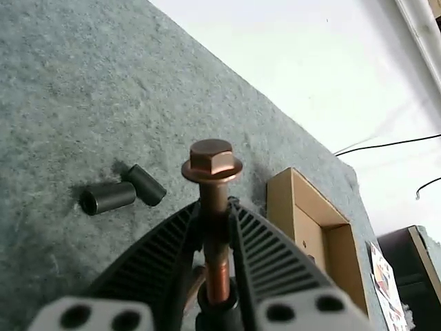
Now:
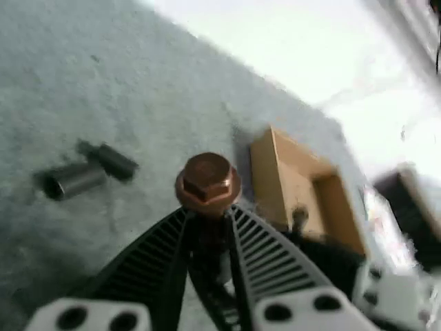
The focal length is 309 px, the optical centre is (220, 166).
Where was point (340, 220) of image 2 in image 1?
[345, 270]
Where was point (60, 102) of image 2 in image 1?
[105, 122]
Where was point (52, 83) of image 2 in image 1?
[100, 104]
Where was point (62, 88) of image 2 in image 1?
[108, 110]
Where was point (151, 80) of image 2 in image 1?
[186, 110]
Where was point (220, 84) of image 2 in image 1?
[247, 121]
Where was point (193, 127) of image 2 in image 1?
hidden
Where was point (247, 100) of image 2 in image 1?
[269, 139]
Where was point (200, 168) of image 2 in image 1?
moved
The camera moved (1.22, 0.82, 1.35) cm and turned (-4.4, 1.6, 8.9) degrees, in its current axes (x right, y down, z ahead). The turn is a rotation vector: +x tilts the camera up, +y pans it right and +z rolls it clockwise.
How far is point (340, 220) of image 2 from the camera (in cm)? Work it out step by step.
In image 1: (345, 270)
Lens distortion: small
With the camera's turn undone = (345, 270) rotated by (4.4, -1.6, -8.9) degrees = (345, 224)
Shift in x = 345 - 340 = 5 px, too small to triangulate
Depth by eye ≈ 41.4 cm
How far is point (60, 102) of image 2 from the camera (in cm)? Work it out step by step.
In image 1: (105, 122)
Lens distortion: small
With the camera's turn undone = (105, 122) rotated by (4.4, -1.6, -8.9) degrees = (86, 116)
Shift in x = 86 - 60 = 26 px
Pixels from centre = 86 - 220 = -134 px
Depth = (focal length · move right - pixels from centre · move ahead) / shift = (309 · 1.22 - (-134) · 1.35) / 26 = (376.98 - (-180.9)) / 26 = 557.88 / 26 = 21.5 cm
